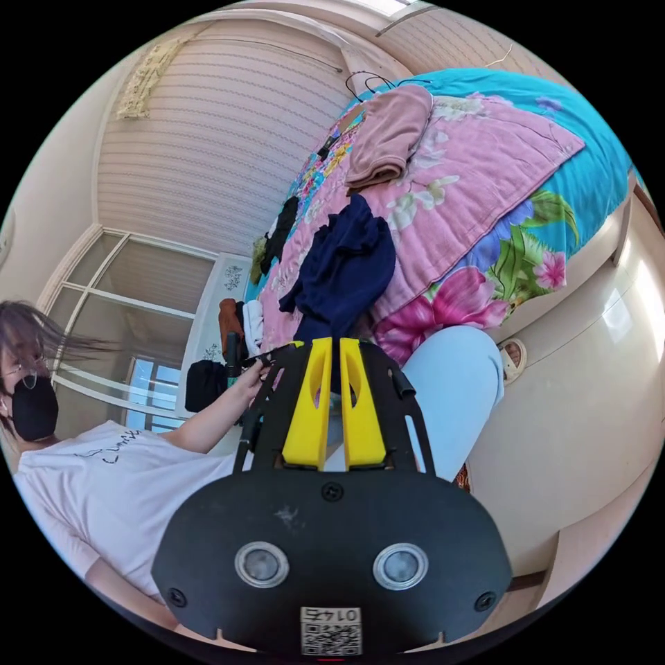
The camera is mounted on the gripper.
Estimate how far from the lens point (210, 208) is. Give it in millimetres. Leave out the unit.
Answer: 1528
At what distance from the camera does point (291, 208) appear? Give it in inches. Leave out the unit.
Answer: 42.1
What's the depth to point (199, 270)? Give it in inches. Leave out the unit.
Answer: 78.6
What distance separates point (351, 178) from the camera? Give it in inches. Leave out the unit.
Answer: 16.7
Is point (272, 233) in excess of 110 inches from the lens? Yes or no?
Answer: no
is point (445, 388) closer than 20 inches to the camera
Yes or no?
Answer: yes
